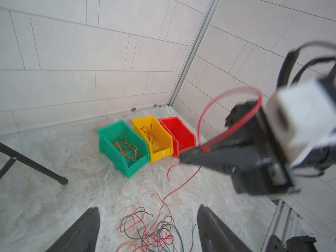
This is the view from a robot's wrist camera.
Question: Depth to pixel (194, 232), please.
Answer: Looking through the camera, pixel (194, 232) is about 42.7 centimeters away.

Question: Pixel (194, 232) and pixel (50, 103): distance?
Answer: The actual distance between pixel (194, 232) and pixel (50, 103) is close to 62.2 centimeters.

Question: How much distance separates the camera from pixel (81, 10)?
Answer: In this image, the depth of pixel (81, 10) is roughly 39.4 centimeters.

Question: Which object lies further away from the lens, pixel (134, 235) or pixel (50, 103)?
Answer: When pixel (134, 235) and pixel (50, 103) are compared by camera distance, the farther is pixel (50, 103).

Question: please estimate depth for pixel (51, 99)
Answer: The distance from the camera to pixel (51, 99) is 44.6 centimeters.

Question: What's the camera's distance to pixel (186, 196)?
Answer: In this image, the depth of pixel (186, 196) is roughly 50.3 centimeters.

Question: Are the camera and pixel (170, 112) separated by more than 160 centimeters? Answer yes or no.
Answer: No.

